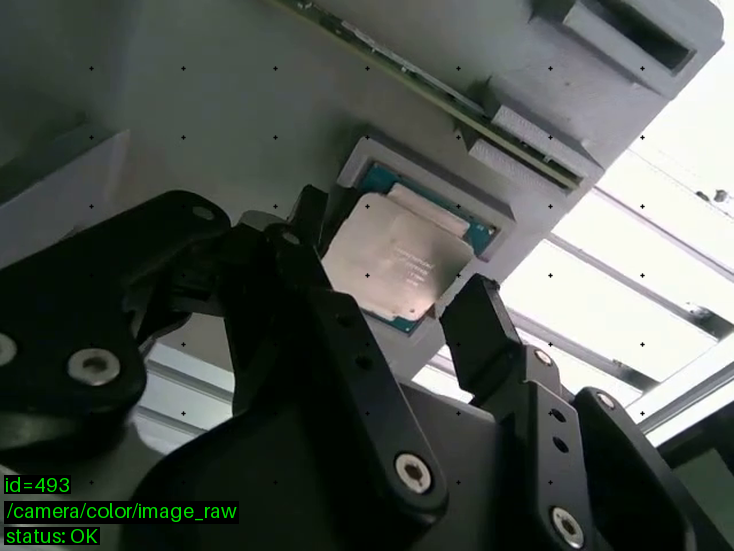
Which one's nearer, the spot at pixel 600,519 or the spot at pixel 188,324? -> The spot at pixel 600,519
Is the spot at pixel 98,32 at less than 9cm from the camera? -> No
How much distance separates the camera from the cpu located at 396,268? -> 15.6cm
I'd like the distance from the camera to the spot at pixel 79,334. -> 6.2cm
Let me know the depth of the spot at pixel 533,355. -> 11.7cm
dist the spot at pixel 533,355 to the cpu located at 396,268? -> 5.6cm
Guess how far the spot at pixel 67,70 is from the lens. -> 13.9cm
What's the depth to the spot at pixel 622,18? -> 10.4cm
